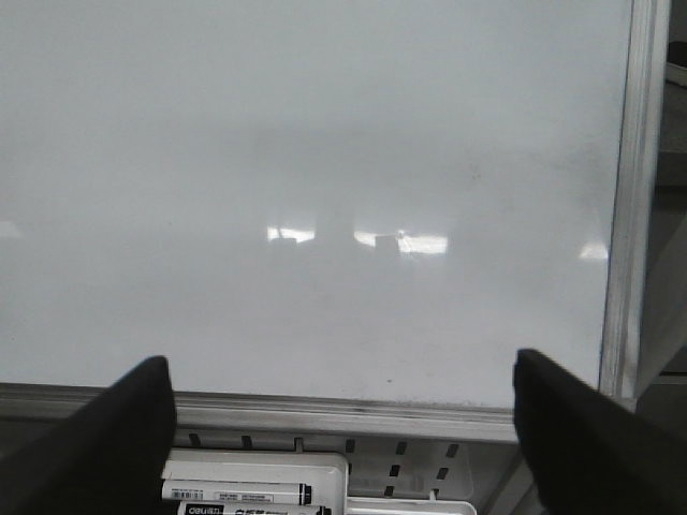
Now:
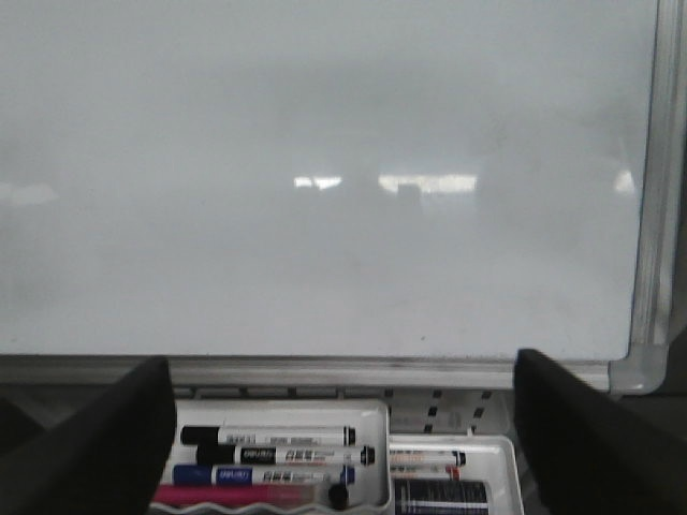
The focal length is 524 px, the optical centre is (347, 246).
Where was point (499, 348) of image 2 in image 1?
[467, 394]
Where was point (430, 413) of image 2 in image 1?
[392, 474]
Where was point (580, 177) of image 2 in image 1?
[550, 221]
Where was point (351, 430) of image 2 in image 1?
[307, 488]
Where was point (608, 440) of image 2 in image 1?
on the gripper
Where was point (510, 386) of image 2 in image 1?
[478, 436]
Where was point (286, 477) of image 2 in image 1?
out of view
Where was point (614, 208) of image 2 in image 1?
[583, 254]
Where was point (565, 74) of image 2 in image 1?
[536, 120]
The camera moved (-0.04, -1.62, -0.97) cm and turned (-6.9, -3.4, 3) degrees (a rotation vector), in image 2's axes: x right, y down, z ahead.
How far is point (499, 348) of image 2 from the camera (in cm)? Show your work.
Same point in image 1: (467, 394)
Lens distortion: small
Corrected for the turn = (467, 394) rotated by (6.9, 3.4, -3) degrees = (503, 322)
Disparity in y = 322 − 348 = -26 px
Pixels from centre = 322 − 246 = 76 px
Depth = (focal length × move down − pixels from centre × move ahead) / disparity = (524 × (-1.62) − 76 × (-0.97)) / (-26) = (-848.88 − (-73.72)) / (-26) = -775.16 / (-26) = 29.8 cm
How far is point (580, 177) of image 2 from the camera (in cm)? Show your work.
Same point in image 1: (550, 221)
Lens distortion: small
Corrected for the turn = (550, 221) rotated by (6.9, 3.4, -3) degrees = (587, 144)
Disparity in y = 144 − 177 = -33 px
Pixels from centre = 144 − 246 = -102 px
Depth = (focal length × move down − pixels from centre × move ahead) / disparity = (524 × (-1.62) − (-102) × (-0.97)) / (-33) = (-848.88 − 98.94) / (-33) = -947.82 / (-33) = 28.7 cm
